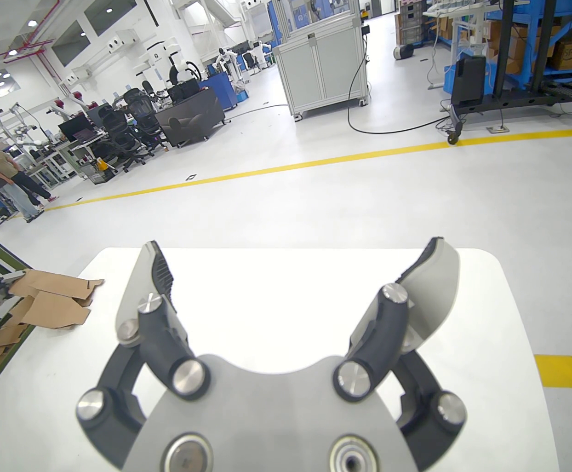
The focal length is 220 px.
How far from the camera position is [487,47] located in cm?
144.2

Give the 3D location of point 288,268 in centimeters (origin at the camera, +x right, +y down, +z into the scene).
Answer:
(0.2, 6.1, 42.3)

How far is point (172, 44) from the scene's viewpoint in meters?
2.497

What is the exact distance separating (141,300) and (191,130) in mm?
3544

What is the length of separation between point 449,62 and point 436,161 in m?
2.717

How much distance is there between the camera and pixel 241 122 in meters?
3.418

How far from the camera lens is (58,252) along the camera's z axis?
7.542ft

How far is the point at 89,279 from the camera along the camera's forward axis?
0.605 meters

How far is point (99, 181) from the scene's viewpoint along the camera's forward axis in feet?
11.882

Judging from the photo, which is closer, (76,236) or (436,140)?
(436,140)

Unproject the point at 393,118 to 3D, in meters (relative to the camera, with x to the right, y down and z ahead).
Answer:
(1.068, -1.163, 2.091)

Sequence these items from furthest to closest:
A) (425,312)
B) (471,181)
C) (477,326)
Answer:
(471,181), (477,326), (425,312)

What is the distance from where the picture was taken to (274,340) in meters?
0.339

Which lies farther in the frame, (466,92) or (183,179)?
(183,179)

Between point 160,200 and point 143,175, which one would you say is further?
point 143,175

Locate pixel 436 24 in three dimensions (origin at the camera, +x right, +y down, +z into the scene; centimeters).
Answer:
(279.5, -390.6, 355.0)

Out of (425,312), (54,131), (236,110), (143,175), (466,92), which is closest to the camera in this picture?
(425,312)

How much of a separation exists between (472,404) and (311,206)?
53.70 inches

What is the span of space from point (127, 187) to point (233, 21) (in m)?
5.461

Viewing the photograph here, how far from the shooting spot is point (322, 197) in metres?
1.557

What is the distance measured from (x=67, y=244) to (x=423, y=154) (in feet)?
12.103

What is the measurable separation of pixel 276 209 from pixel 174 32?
274.48 inches

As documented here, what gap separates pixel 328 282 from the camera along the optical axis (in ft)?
1.236
